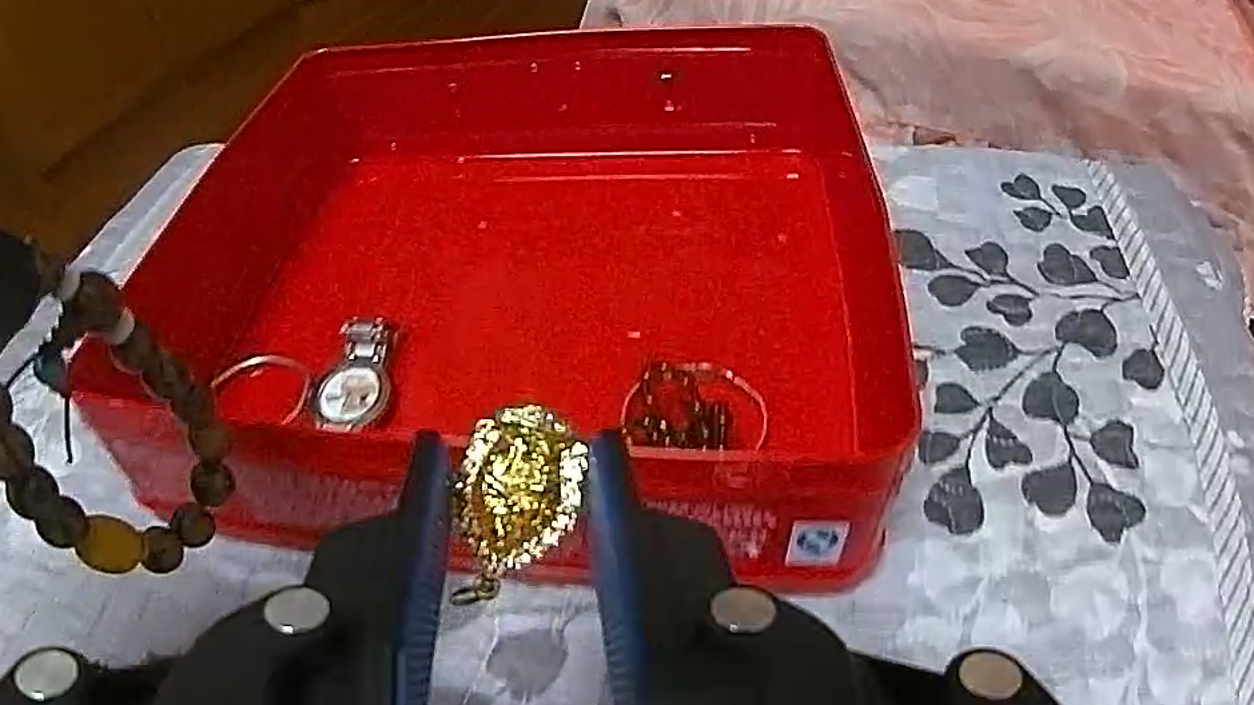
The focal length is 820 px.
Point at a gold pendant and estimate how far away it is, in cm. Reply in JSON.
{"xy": [518, 477], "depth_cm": 11.9}
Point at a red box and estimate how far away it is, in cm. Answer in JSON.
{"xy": [556, 211], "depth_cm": 36.8}
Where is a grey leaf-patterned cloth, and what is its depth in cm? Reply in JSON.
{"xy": [1105, 506], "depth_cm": 20.6}
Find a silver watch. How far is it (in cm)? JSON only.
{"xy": [355, 393], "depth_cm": 28.6}
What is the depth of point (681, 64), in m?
0.355
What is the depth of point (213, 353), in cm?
30.7
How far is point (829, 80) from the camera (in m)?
0.310
